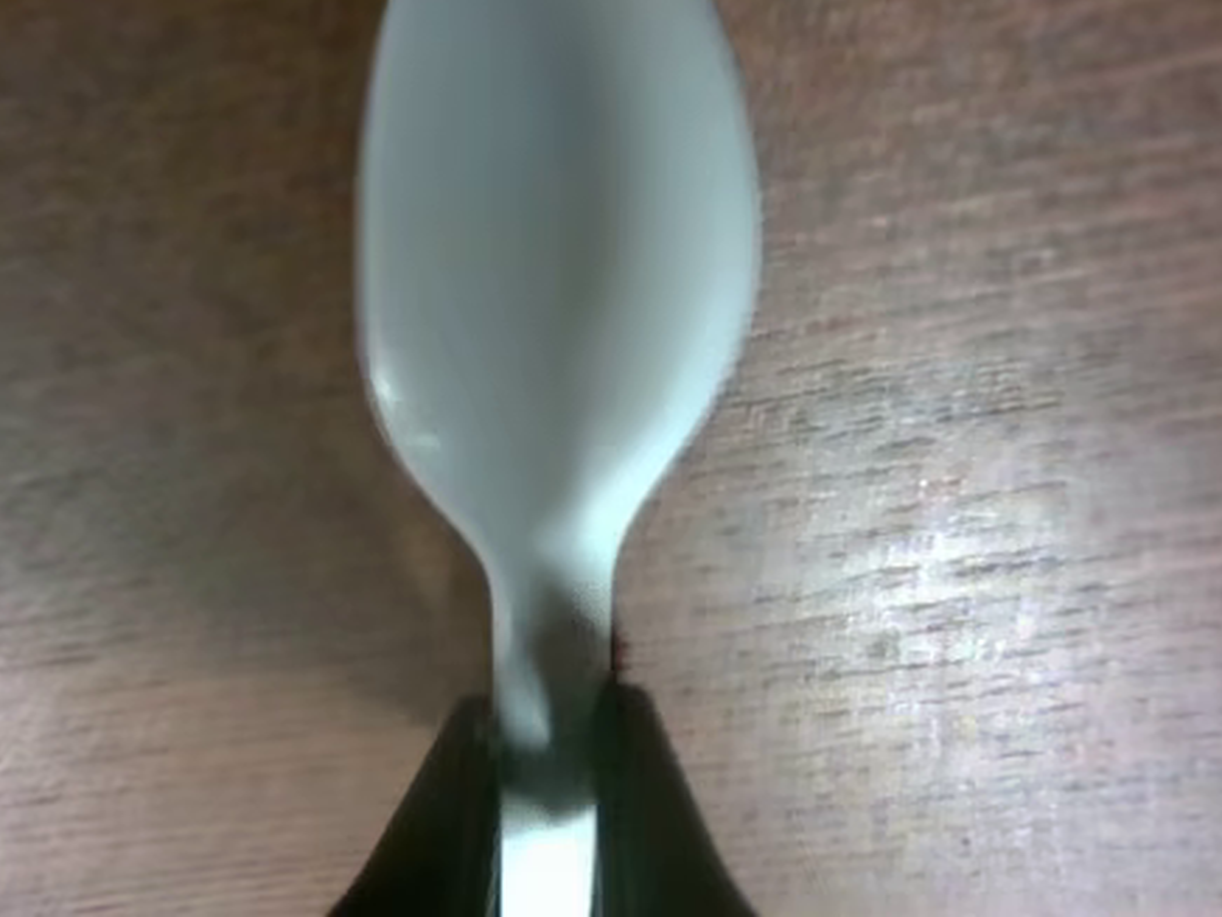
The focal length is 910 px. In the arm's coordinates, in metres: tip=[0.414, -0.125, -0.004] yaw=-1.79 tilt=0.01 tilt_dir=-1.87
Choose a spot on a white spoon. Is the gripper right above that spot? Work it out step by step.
White spoon: pixel (556, 164)
Going straight down, the gripper lands at: (516, 738)
Offset right in the image ~ 0.002 m
Offset up in the image ~ 0.059 m
Image right, in the arm's axes = (cos(yaw), sin(yaw)) = (cos(-1.79), sin(-1.79)) = (-0.217, -0.976)
Image up, in the arm's axes = (-sin(yaw), cos(yaw)) = (0.976, -0.217)
Move = offset right * image right + offset up * image up = 0.002 * (-0.217, -0.976) + 0.059 * (0.976, -0.217) = (0.057, -0.015) m
Target = tip + move = (0.414, -0.125) + (0.057, -0.015) = (0.471, -0.140) m
Distance to move = sqrt(0.057**2 + (-0.015)**2) = 0.059 m
Lined up (within 0.02 m)? 0.059 >= 0.02, so no
